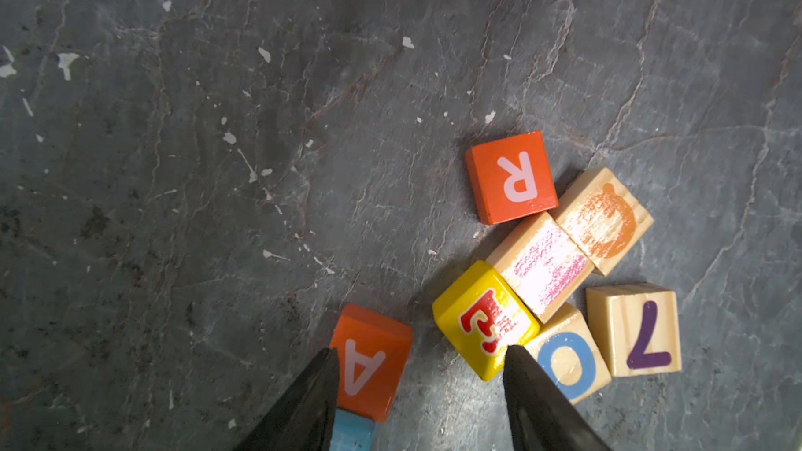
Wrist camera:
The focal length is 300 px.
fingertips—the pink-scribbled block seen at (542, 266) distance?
Approx. 56 mm.

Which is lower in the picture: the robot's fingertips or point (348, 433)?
Point (348, 433).

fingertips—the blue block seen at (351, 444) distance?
Approx. 41 mm.

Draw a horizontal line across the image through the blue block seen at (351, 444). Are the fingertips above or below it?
Above.

